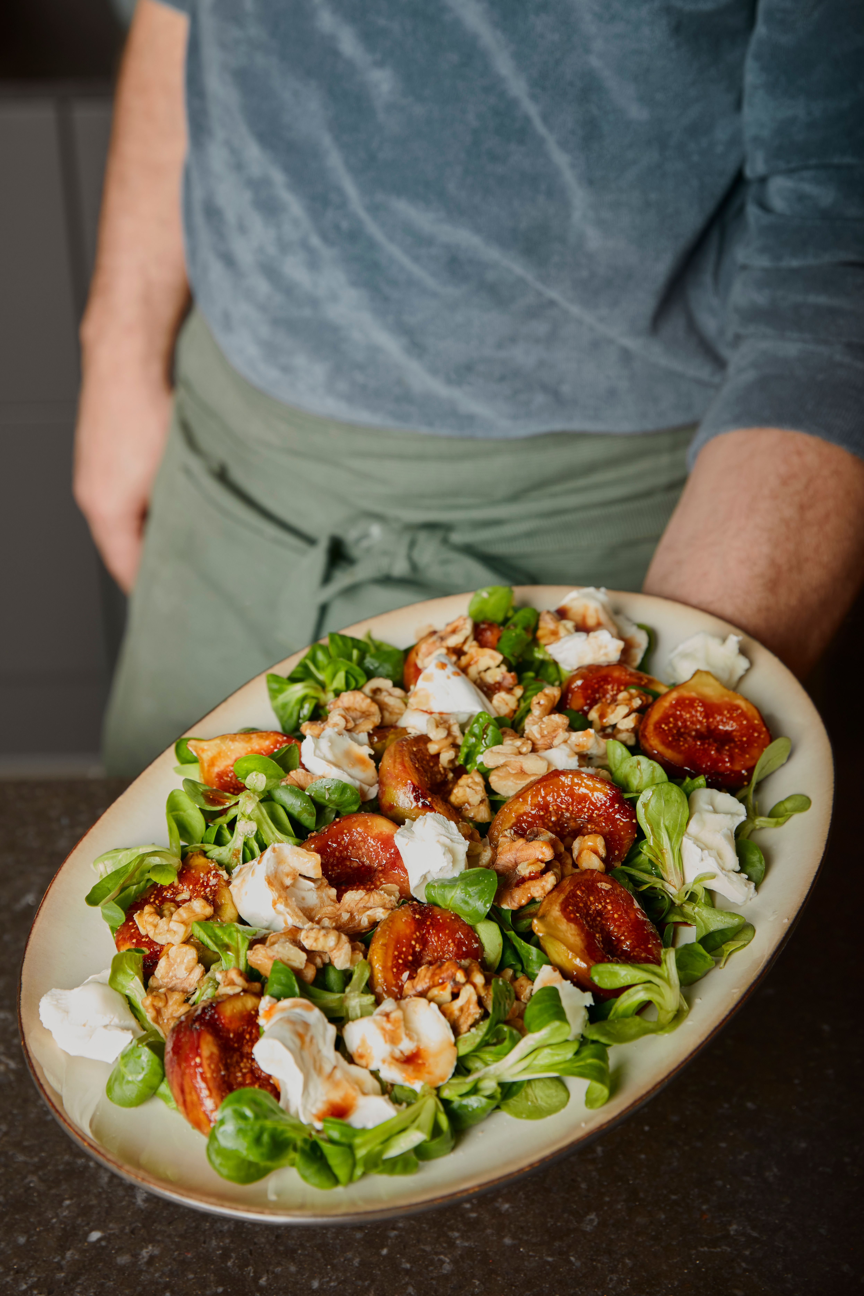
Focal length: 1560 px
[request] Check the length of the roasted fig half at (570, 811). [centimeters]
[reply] 5.3 cm
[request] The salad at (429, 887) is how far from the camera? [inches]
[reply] 22.9 in
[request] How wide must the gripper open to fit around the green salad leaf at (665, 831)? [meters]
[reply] 0.016 m
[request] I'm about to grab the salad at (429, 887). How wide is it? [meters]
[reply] 0.196 m
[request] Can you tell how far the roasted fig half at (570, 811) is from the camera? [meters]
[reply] 0.620 m
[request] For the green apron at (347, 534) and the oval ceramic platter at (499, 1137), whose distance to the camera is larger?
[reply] The green apron
